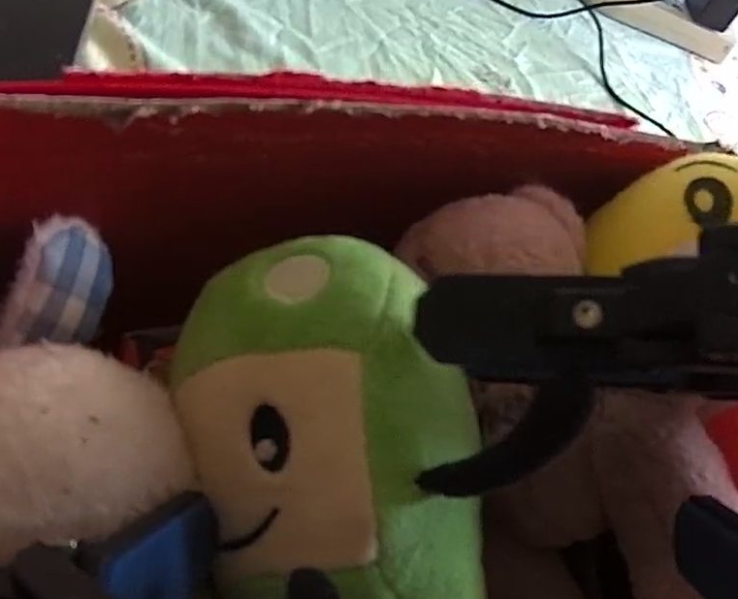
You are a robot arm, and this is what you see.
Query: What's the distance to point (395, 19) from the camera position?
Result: 470mm
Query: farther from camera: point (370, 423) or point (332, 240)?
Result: Point (332, 240)
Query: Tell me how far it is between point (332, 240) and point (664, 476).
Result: 99mm
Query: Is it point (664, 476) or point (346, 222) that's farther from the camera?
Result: Point (346, 222)
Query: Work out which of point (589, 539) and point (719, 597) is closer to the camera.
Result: Point (719, 597)
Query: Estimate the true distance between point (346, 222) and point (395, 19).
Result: 297mm
